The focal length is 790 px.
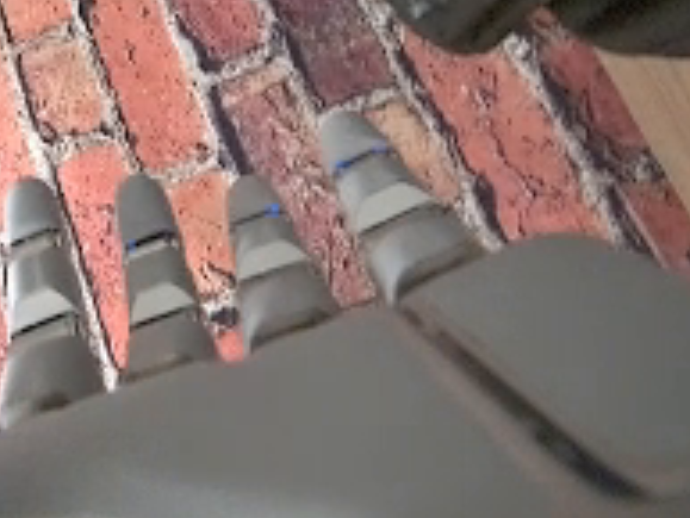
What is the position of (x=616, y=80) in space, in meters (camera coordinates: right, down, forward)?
(0.161, -0.110, 0.608)

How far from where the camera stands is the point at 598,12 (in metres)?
0.326

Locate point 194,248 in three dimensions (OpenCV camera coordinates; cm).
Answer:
(-10.8, -0.6, 58.3)

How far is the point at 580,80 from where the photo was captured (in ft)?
2.017

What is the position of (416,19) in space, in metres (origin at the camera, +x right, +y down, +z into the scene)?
(0.025, -0.087, 0.339)

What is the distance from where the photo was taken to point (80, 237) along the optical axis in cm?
58.6

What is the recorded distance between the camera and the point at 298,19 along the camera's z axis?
2.047ft

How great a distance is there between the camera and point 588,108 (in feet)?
2.006

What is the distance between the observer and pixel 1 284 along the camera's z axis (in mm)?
593

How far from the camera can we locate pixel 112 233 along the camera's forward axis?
0.587 metres

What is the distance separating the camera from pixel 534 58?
617 mm

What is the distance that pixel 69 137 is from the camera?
23.68 inches
